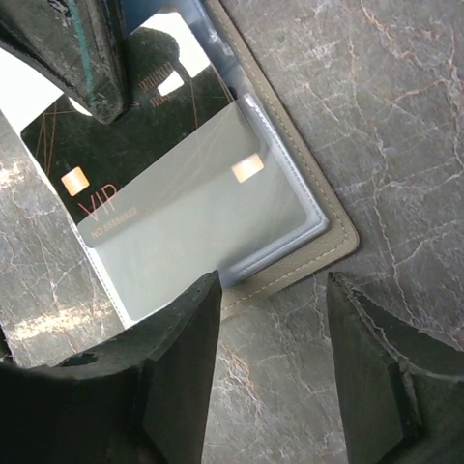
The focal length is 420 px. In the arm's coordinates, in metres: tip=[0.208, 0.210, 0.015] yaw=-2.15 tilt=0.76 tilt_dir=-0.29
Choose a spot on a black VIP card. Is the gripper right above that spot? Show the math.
Black VIP card: pixel (93, 155)
Spot straight below the gripper: (276, 276)
Offset right in the image ~ -0.071 m
Offset up in the image ~ 0.044 m
Image right, in the arm's axes = (cos(yaw), sin(yaw)) = (cos(-2.15), sin(-2.15)) = (-0.547, -0.837)
Image up, in the arm's axes = (-sin(yaw), cos(yaw)) = (0.837, -0.547)
Move = offset right * image right + offset up * image up = -0.071 * (-0.547, -0.837) + 0.044 * (0.837, -0.547) = (0.076, 0.035) m
Target = tip + move = (0.208, 0.210) + (0.076, 0.035) = (0.284, 0.245) m
Length of the move = sqrt(0.076**2 + 0.035**2) = 0.084 m
Lined up (within 0.02 m)? 0.084 >= 0.02, so no
